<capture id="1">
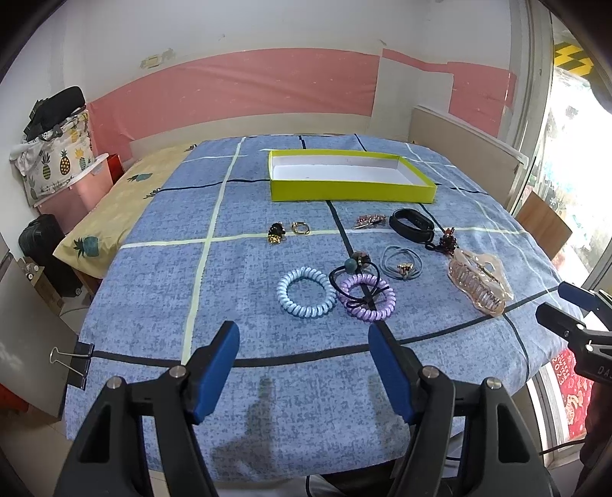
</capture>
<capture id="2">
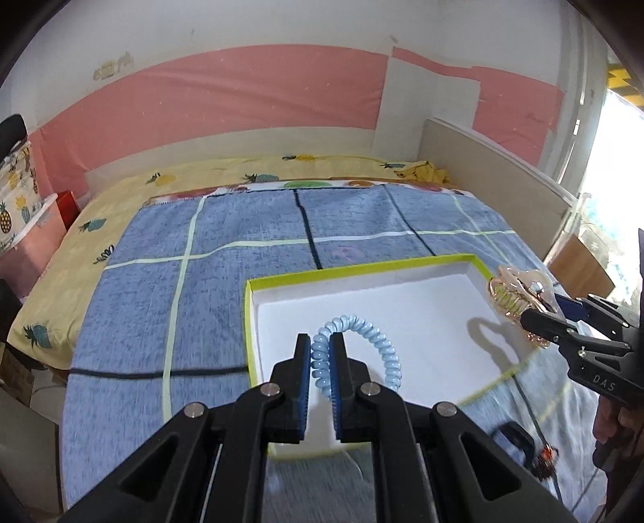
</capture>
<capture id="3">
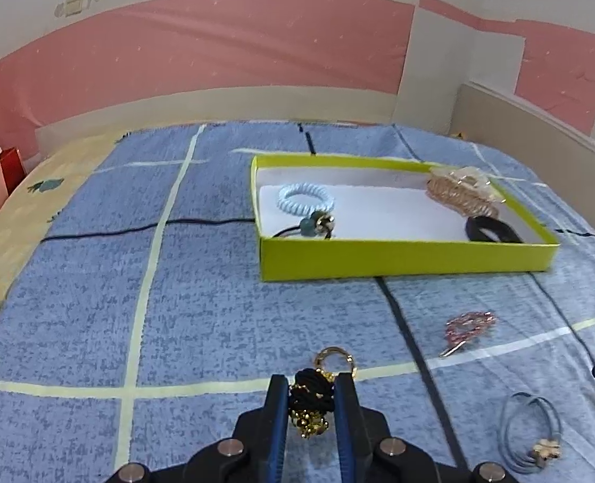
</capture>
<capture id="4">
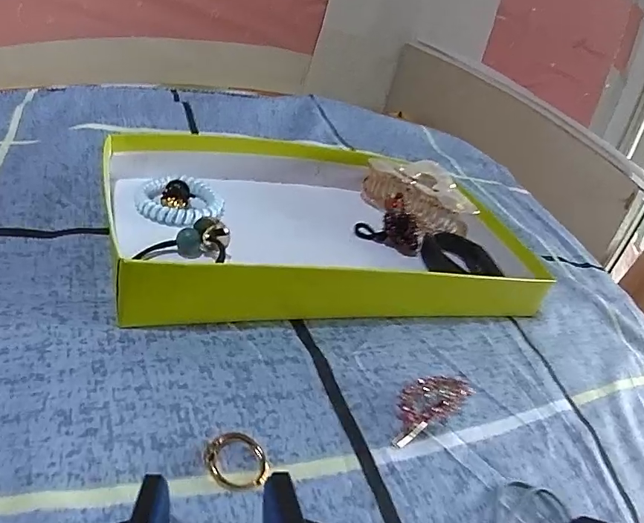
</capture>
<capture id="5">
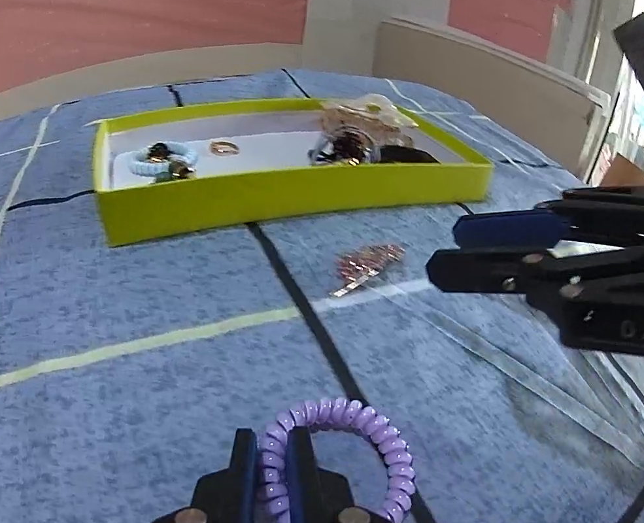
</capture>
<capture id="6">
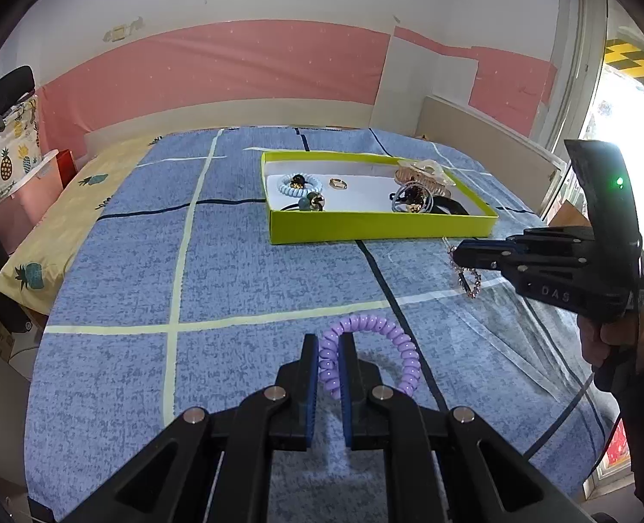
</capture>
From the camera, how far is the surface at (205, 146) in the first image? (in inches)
21.3 inches
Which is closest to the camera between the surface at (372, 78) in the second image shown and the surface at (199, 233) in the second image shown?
the surface at (199, 233) in the second image shown
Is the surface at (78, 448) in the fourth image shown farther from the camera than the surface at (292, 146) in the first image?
nope
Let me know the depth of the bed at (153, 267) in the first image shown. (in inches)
9.0 inches
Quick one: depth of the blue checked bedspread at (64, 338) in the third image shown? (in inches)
6.4 inches
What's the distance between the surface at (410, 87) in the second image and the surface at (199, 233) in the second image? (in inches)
53.8 inches
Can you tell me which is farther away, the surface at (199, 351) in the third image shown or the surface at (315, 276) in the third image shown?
the surface at (315, 276) in the third image shown
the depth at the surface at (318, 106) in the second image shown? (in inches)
40.9 inches
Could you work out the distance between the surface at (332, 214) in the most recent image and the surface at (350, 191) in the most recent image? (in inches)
4.5 inches
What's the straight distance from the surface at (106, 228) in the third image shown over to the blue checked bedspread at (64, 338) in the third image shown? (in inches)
4.9 inches
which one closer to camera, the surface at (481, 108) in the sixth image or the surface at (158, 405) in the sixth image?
the surface at (158, 405) in the sixth image
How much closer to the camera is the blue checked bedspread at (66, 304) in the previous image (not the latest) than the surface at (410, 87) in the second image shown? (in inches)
32.7 inches
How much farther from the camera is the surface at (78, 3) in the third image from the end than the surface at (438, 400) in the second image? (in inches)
34.0 inches
